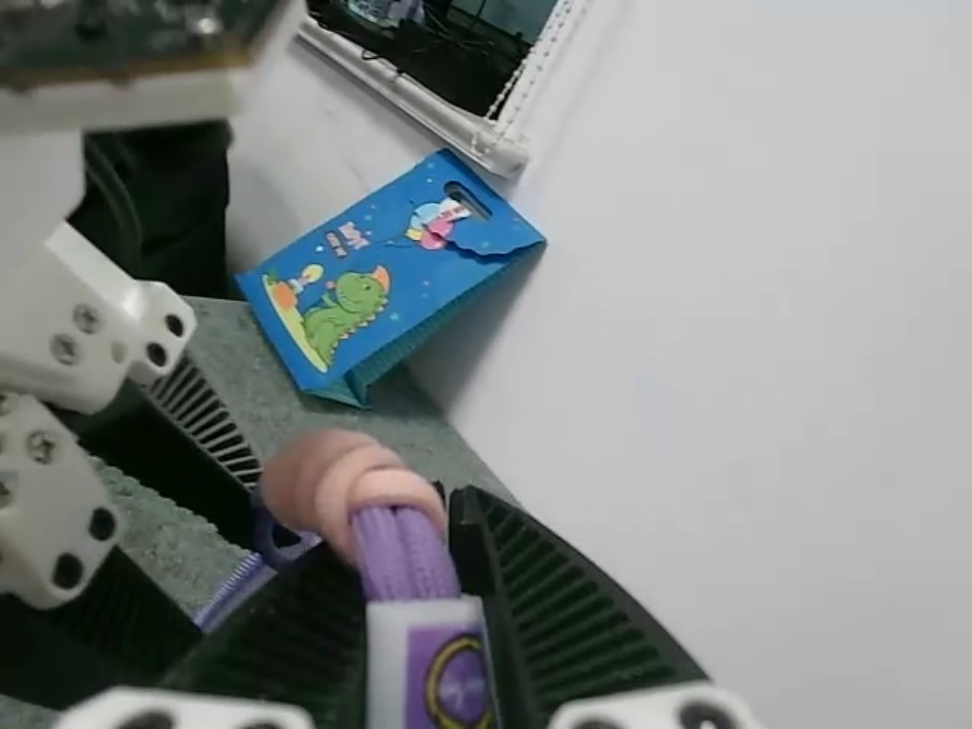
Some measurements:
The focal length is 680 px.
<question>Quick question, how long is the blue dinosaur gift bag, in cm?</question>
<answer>27</answer>
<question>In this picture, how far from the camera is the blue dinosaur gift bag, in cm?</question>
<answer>69</answer>
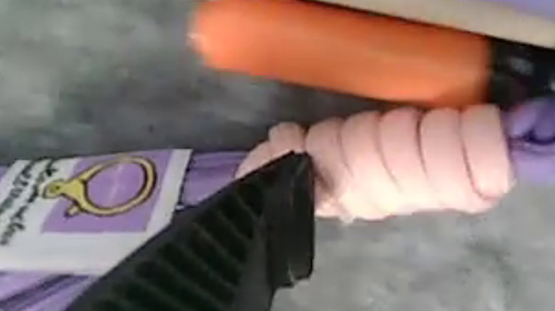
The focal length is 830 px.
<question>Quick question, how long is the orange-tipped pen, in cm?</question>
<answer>5</answer>
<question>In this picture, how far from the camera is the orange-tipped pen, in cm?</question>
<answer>12</answer>
